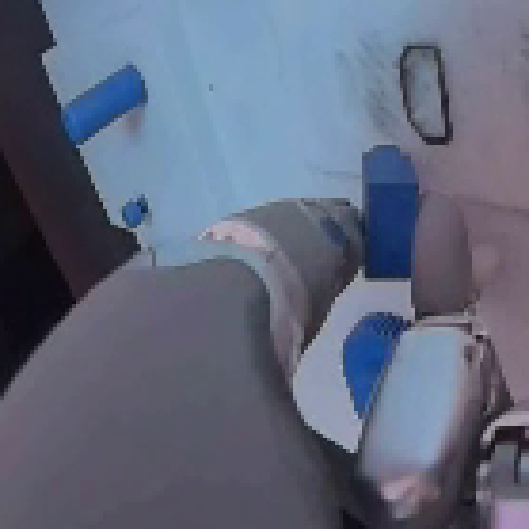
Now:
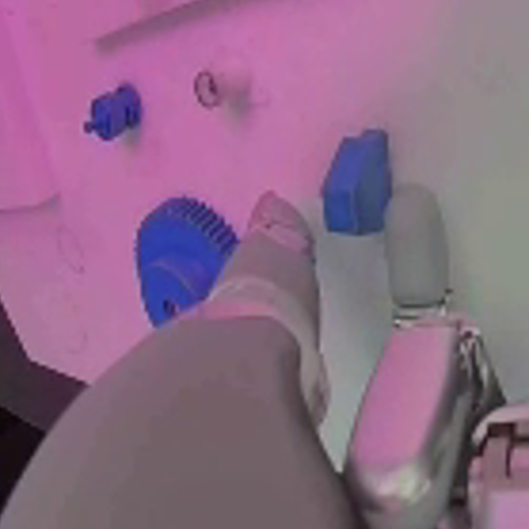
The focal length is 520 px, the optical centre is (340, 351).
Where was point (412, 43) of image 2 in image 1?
out of view
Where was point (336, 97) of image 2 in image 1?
out of view
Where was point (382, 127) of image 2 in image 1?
out of view
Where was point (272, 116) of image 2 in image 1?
[514, 303]
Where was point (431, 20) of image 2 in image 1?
out of view
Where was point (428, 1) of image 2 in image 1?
out of view
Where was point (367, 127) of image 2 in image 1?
out of view
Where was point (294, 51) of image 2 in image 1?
out of view
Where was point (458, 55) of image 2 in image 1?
out of view
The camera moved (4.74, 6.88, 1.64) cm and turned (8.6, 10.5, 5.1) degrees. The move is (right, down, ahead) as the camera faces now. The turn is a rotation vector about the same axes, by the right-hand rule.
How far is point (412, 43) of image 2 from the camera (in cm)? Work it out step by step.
Same point in image 1: out of view, so can't triangulate
Depth ≈ 12.5 cm
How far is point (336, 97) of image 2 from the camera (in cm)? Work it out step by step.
Same point in image 1: out of view, so can't triangulate
Depth ≈ 14.4 cm
